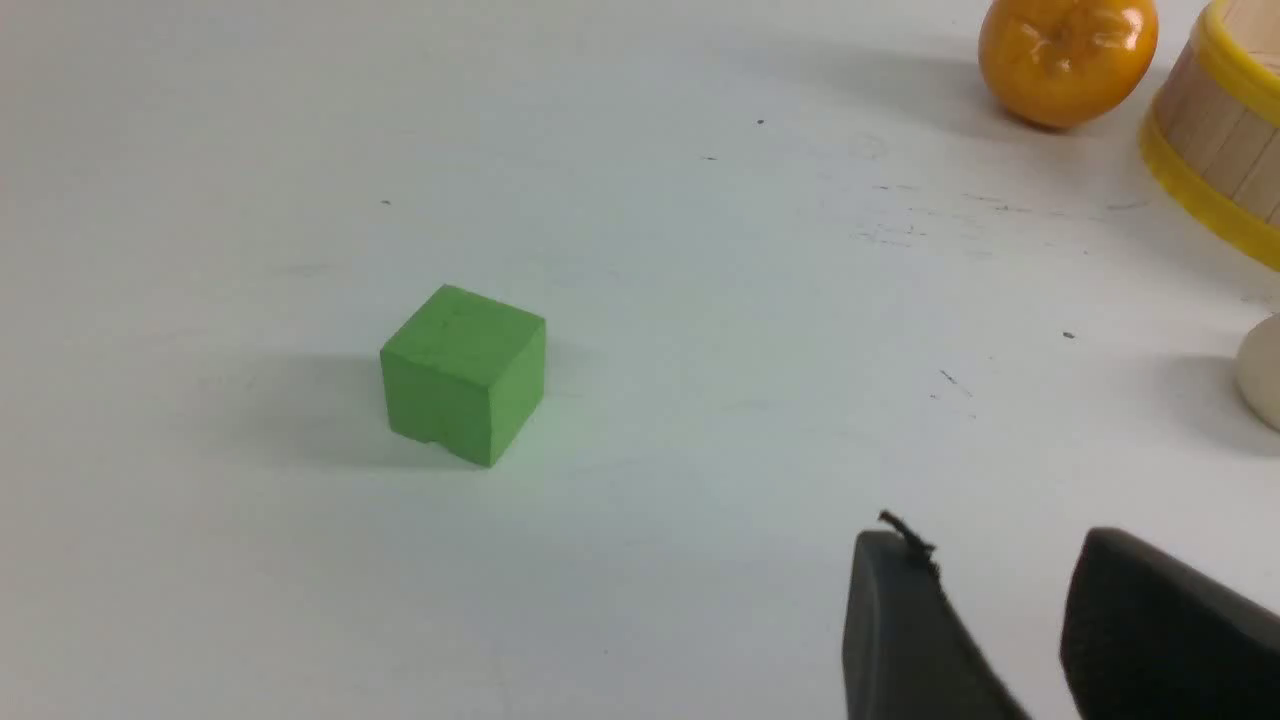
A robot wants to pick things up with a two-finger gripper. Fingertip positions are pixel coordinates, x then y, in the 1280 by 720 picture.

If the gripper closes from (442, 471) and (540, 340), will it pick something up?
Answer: Yes

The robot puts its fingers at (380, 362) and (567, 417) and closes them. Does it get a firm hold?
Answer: Yes

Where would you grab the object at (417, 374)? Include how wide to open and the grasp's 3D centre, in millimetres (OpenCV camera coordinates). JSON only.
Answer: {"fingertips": [[355, 367], [584, 418]], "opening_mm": 73, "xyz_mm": [-54, 7, 276]}

